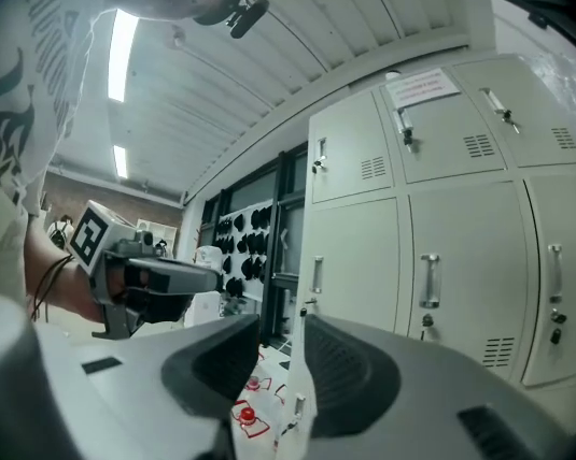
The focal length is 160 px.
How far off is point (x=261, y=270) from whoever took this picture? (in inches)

72.0

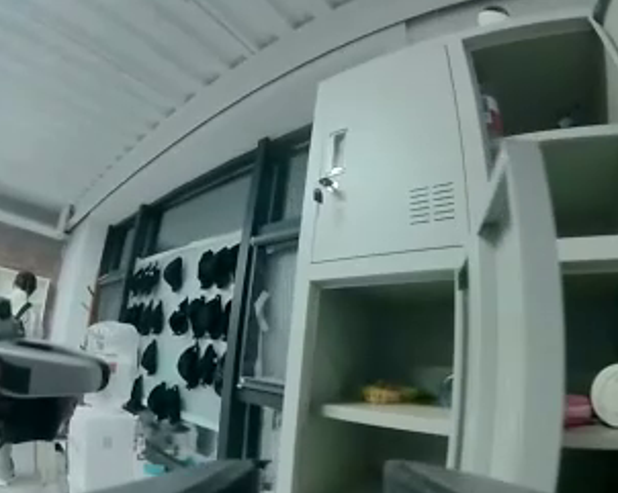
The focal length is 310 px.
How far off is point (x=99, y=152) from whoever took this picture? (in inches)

104.4

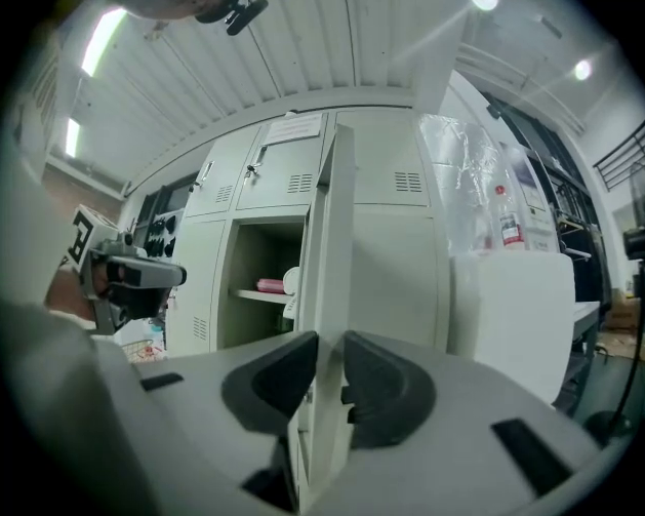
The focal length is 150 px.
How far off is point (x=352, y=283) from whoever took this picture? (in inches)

12.5

